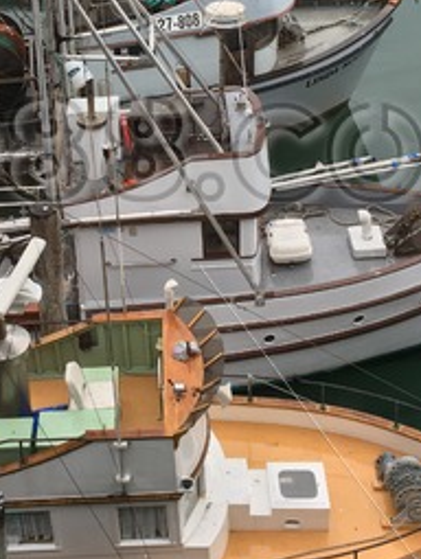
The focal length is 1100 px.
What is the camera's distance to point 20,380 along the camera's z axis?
12134mm

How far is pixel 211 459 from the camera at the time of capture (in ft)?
44.4

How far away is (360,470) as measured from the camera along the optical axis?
14.3m

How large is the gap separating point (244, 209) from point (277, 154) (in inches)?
300

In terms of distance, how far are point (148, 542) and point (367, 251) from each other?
22.6 feet

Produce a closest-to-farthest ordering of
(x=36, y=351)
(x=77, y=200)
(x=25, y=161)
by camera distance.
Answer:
(x=36, y=351) < (x=77, y=200) < (x=25, y=161)

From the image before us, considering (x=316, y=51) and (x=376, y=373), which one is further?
(x=316, y=51)

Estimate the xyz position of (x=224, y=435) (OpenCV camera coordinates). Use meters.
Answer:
(0.17, 1.99, 14.68)

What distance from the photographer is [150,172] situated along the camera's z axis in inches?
675

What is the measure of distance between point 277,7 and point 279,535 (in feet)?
40.8

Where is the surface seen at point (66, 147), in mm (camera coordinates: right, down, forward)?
(-2214, -2026, 16870)

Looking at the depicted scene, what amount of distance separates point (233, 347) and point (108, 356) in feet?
14.0

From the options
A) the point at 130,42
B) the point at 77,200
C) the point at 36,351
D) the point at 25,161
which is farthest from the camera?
the point at 130,42

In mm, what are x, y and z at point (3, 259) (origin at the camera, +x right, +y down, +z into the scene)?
(-3300, -305, 17477)

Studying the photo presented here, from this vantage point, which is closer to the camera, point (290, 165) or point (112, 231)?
point (112, 231)

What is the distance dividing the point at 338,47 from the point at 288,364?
864 centimetres

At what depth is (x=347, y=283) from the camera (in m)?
16.8

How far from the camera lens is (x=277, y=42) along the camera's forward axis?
2330 centimetres

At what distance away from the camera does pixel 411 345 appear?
60.0 ft

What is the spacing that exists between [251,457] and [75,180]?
5.16 meters

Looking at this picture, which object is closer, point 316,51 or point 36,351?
point 36,351

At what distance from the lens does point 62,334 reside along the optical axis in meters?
13.0

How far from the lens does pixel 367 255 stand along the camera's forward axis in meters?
17.7
